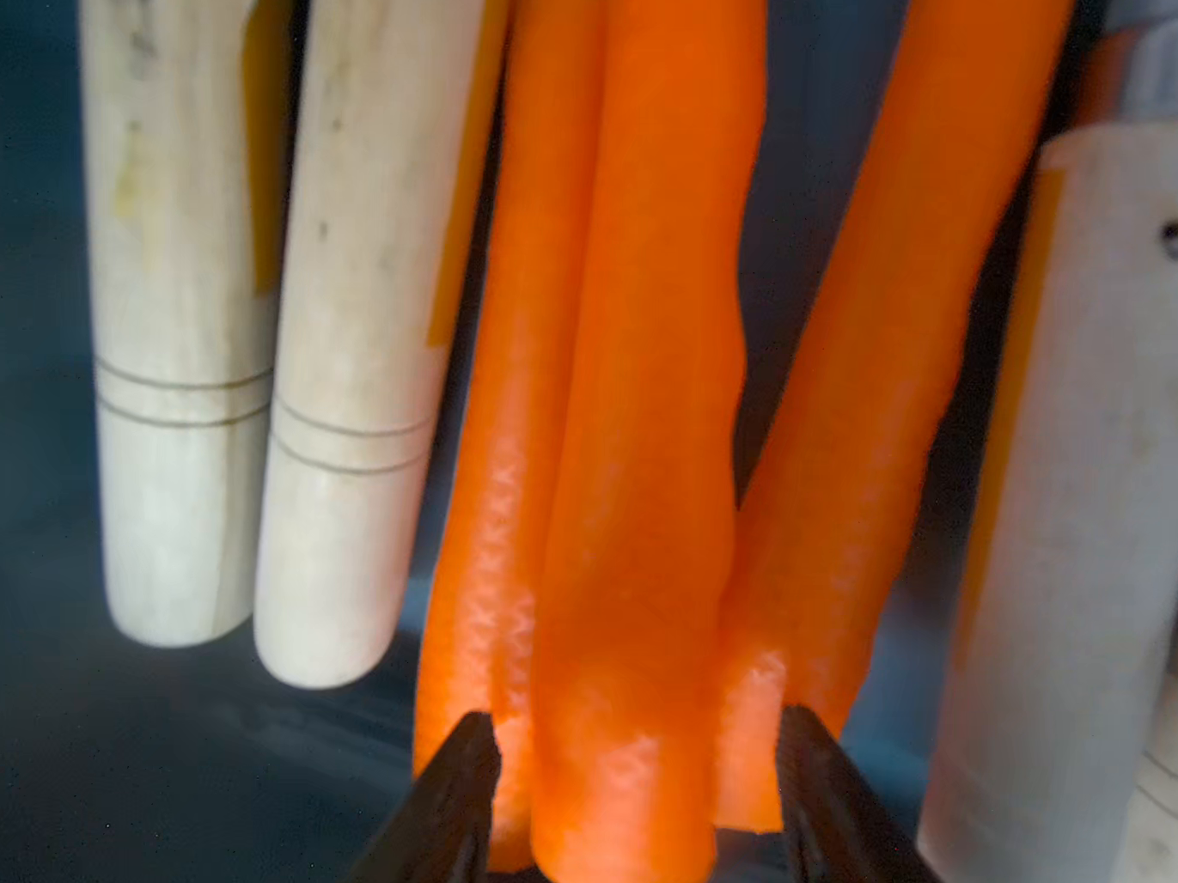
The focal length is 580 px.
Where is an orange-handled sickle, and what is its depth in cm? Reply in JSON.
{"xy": [864, 362], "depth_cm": 7.6}
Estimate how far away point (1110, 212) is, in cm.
6.7
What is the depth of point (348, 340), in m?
0.080
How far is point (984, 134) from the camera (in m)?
0.070
